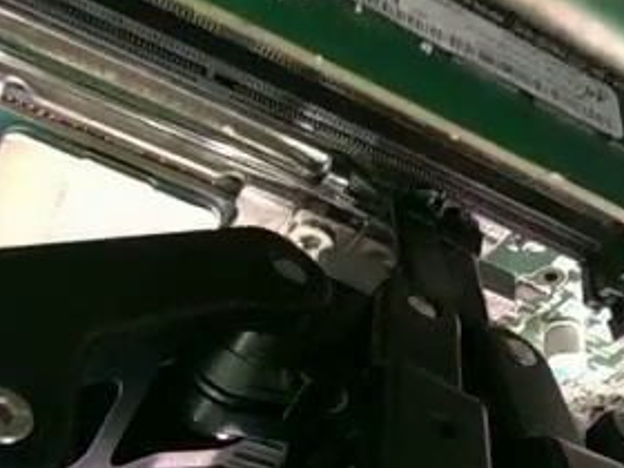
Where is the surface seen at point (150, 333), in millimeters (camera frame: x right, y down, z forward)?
(-17, 11, 93)

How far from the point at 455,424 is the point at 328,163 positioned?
0.064m

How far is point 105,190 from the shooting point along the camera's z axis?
0.150m

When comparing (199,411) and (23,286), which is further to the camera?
(199,411)

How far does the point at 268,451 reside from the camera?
112mm

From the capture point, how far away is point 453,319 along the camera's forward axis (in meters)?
0.121

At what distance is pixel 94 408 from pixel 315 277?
0.111ft

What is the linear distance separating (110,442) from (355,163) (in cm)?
6.7

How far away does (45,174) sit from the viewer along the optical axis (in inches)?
5.87

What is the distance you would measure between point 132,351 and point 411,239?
6.1cm

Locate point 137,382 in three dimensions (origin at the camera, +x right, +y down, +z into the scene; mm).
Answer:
(-19, 16, 96)

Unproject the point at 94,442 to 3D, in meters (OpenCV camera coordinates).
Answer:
(-0.023, 0.023, 0.095)

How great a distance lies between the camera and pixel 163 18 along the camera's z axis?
0.424 feet

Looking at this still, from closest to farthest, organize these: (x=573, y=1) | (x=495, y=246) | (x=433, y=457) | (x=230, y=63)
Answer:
(x=573, y=1) → (x=433, y=457) → (x=230, y=63) → (x=495, y=246)

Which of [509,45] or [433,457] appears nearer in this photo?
[433,457]

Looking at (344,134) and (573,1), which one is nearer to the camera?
(573,1)

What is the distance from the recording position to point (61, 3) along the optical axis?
127 mm

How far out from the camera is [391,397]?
9.1cm

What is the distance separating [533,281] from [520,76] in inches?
2.63

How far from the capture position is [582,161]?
103mm

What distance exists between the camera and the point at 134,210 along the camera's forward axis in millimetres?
153

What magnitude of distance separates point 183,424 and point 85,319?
0.026 meters

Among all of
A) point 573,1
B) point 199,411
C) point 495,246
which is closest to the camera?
point 573,1
